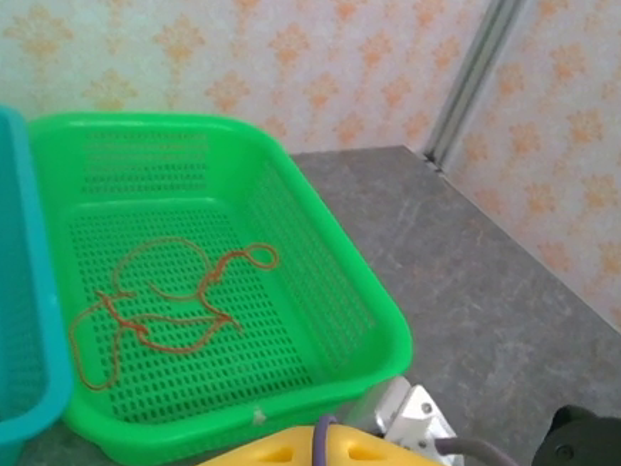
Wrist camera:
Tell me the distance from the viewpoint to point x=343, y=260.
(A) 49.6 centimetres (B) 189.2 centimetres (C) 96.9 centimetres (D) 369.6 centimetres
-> (A) 49.6 centimetres
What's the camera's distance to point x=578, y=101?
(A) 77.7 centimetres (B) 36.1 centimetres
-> (A) 77.7 centimetres
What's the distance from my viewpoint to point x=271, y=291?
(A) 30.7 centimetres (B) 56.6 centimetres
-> (B) 56.6 centimetres
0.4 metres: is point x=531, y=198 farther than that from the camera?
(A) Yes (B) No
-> (A) Yes
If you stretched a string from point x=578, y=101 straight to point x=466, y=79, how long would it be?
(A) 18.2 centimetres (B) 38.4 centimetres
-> (A) 18.2 centimetres
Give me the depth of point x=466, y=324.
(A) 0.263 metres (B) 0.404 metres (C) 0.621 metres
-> (C) 0.621 metres
